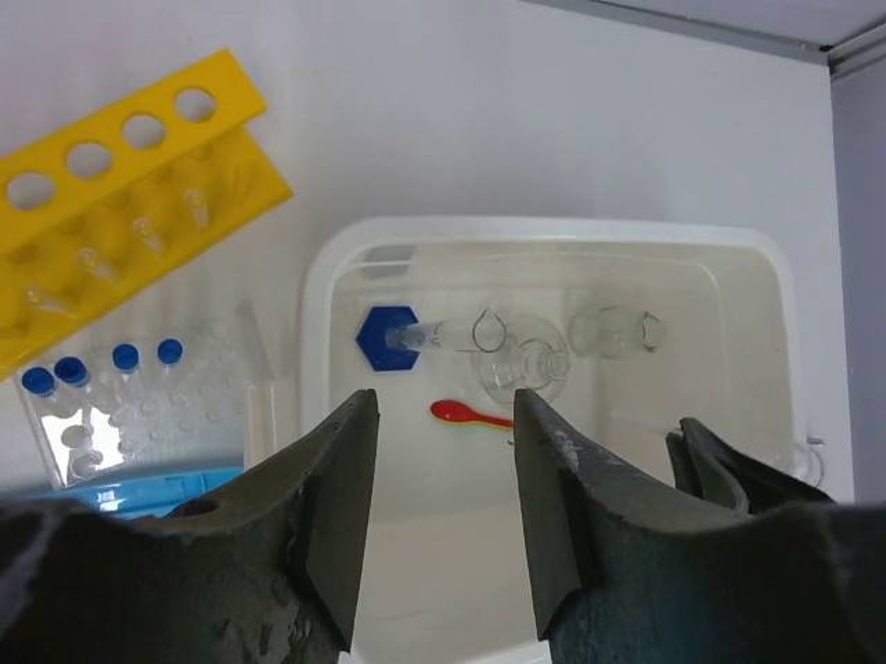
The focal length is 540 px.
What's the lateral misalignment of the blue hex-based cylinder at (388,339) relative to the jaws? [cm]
4.6 centimeters left

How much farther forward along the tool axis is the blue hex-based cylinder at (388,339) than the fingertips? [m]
0.186 meters

